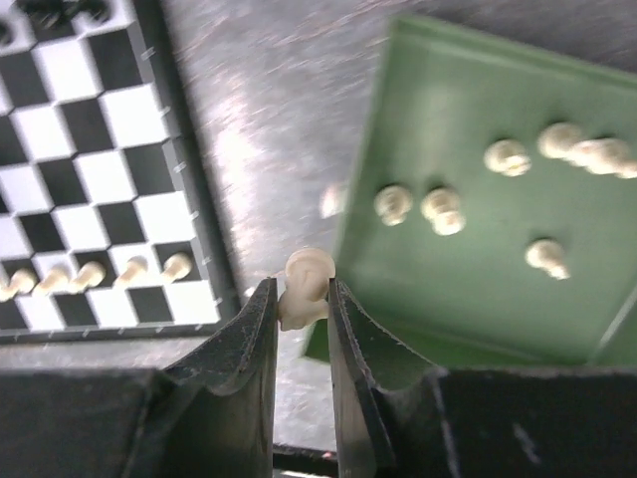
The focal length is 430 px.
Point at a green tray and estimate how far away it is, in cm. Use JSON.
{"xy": [474, 89], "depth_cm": 23.2}
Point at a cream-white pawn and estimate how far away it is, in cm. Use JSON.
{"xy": [178, 264], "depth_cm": 28.4}
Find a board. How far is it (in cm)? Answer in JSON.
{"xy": [49, 174], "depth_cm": 27.6}
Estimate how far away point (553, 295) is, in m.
0.273
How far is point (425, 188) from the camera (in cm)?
25.9
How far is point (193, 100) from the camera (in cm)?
25.9
